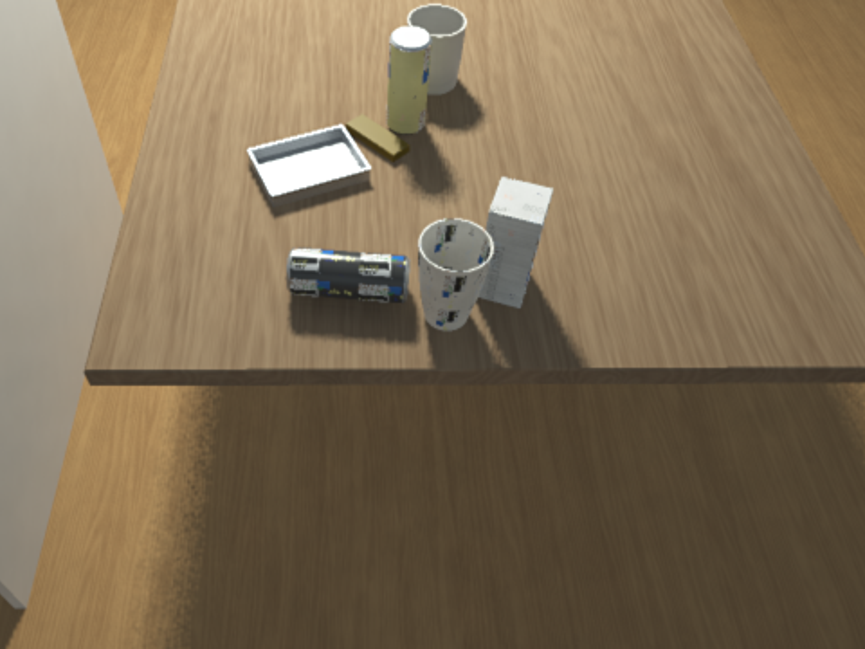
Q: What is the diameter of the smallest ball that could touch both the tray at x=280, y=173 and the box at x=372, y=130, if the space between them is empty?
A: Around 11 mm.
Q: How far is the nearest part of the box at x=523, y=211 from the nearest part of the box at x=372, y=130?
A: Around 204 mm.
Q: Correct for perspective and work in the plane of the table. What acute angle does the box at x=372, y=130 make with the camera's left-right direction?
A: Around 42 deg.
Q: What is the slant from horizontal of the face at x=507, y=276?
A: Around 90 deg.
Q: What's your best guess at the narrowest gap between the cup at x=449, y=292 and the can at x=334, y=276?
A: Around 13 mm.
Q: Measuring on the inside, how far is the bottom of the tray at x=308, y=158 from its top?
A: Around 18 mm.
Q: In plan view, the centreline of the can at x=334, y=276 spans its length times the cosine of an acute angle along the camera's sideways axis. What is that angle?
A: Around 2 deg.
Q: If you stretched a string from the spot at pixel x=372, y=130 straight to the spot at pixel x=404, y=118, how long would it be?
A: Around 47 mm.
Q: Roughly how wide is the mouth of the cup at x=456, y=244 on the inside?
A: Around 72 mm.
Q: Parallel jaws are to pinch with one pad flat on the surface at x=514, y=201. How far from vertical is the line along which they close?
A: Around 0 deg.
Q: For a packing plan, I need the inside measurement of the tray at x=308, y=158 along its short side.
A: Around 90 mm.
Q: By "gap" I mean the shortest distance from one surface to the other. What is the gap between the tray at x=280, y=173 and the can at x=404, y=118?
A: Around 64 mm.
